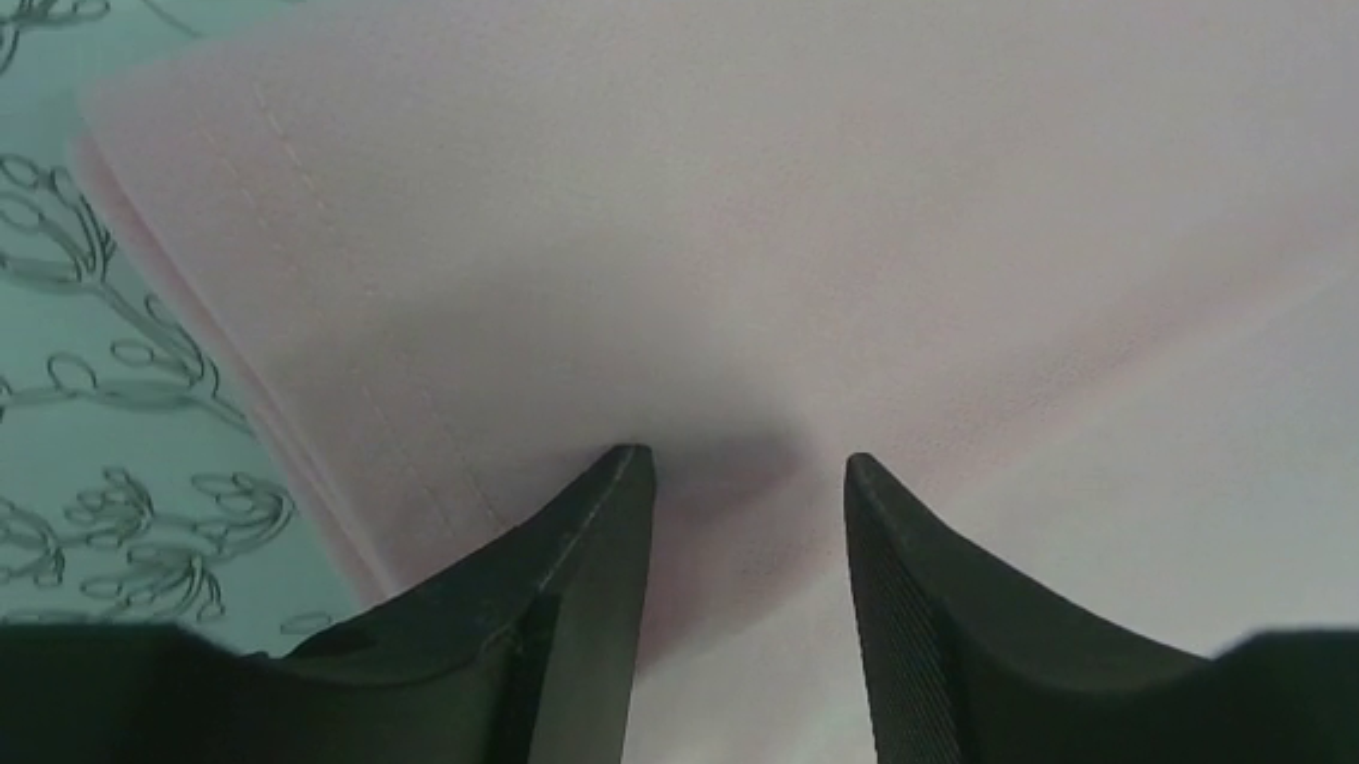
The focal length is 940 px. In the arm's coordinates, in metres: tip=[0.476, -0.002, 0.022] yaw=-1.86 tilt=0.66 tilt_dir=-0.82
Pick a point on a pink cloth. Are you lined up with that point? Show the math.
Pink cloth: pixel (1046, 137)
Where the gripper would land if lowered straight down: (724, 452)
Offset right in the image ≈ 0.060 m
Offset up in the image ≈ 0.049 m
Image right, in the arm's axes = (cos(yaw), sin(yaw)) = (cos(-1.86), sin(-1.86)) = (-0.285, -0.958)
Image up, in the arm's axes = (-sin(yaw), cos(yaw)) = (0.958, -0.285)
Move = offset right × image right + offset up × image up = 0.060 × (-0.285, -0.958) + 0.049 × (0.958, -0.285) = (0.030, -0.071) m
Goal = tip + move = (0.476, -0.002) + (0.030, -0.071) = (0.506, -0.073) m
Length of the move = √(0.030² + (-0.071)²) = 0.077 m
Lined up (within 0.02 m)? 0.077 ≥ 0.02, so no
